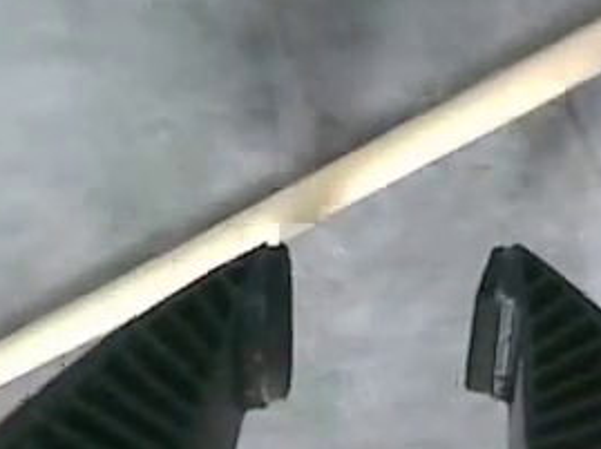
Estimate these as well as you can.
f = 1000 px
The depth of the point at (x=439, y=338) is 6.2in.
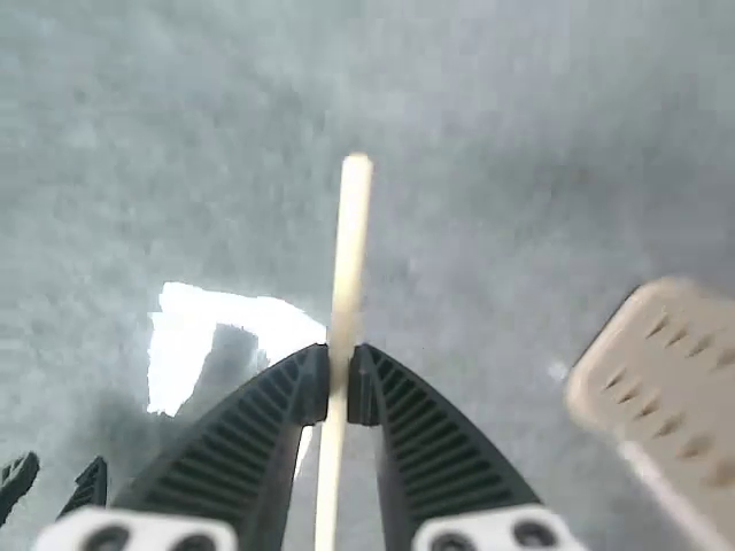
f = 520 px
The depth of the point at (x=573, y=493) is 9.6in.
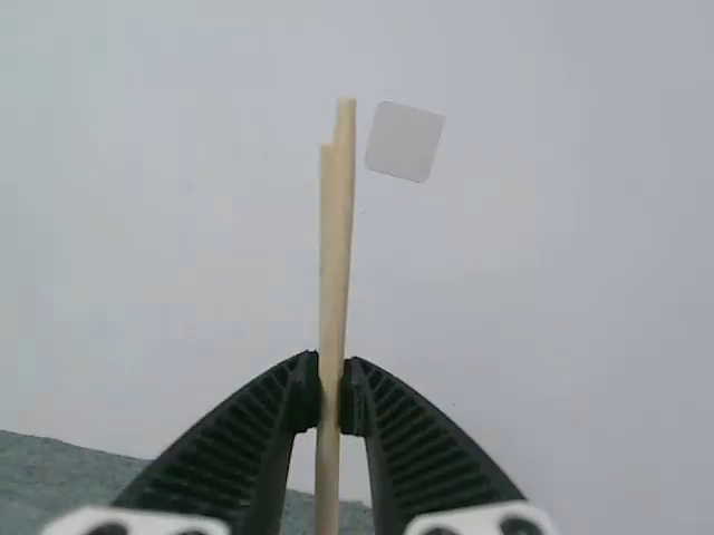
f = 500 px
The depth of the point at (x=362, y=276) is 19.1in.
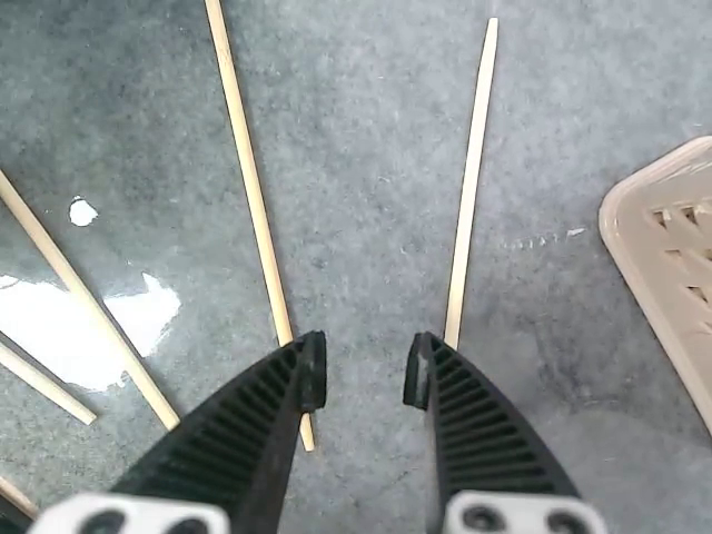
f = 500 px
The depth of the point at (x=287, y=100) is 8.2in.
